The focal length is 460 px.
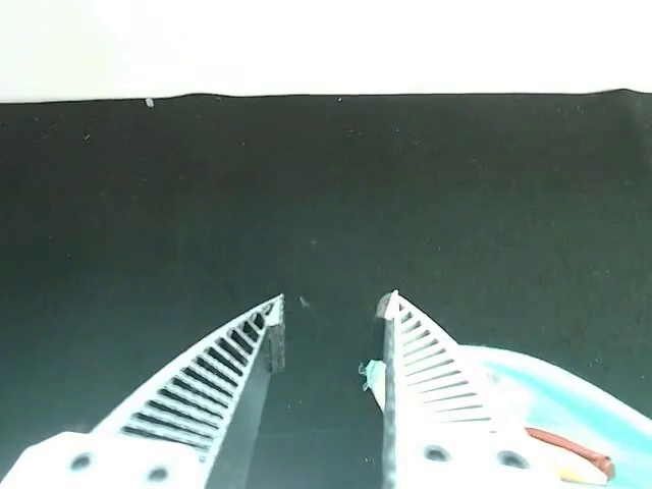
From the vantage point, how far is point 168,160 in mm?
411

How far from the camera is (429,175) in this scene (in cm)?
39.8

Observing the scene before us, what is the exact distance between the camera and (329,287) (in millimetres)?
358

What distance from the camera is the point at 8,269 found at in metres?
0.374

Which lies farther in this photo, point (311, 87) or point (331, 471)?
point (311, 87)

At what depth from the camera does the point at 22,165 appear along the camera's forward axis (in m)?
0.416

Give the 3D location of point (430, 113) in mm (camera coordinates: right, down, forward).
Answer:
(96, -116, 423)

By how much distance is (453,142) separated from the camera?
41.0 cm

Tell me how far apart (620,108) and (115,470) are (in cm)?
49.1

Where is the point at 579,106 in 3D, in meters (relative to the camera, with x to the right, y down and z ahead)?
(0.233, -0.123, 0.425)

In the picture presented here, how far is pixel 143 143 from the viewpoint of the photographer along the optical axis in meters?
0.420

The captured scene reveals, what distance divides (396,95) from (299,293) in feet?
0.696

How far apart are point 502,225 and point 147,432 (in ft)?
1.135

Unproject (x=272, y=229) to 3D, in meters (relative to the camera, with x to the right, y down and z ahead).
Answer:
(-0.044, -0.008, 0.378)

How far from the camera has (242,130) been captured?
1.380 feet

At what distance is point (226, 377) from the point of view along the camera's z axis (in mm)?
104

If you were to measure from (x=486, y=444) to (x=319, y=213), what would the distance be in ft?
1.018

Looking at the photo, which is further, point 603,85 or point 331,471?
point 603,85

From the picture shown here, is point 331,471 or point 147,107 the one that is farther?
point 147,107

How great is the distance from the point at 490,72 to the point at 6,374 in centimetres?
47.4

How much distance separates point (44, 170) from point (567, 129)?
46.9 cm
